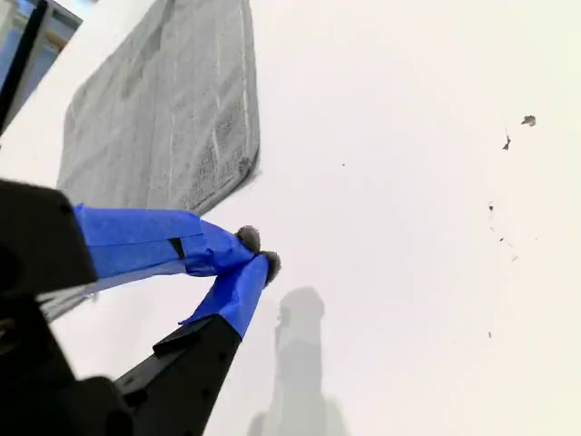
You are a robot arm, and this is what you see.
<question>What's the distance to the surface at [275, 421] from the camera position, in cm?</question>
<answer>15.3 centimeters.</answer>
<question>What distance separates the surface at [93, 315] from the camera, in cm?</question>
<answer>28.4 centimeters.</answer>
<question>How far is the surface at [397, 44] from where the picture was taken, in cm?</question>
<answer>18.1 centimeters.</answer>
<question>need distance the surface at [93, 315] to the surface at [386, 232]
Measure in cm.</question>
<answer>22.6 centimeters.</answer>
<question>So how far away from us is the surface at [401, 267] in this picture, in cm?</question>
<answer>14.1 centimeters.</answer>
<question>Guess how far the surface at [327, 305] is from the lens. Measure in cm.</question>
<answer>15.6 centimeters.</answer>
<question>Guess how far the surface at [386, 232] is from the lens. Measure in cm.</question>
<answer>15.0 centimeters.</answer>
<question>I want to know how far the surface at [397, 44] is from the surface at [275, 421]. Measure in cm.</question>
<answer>16.3 centimeters.</answer>
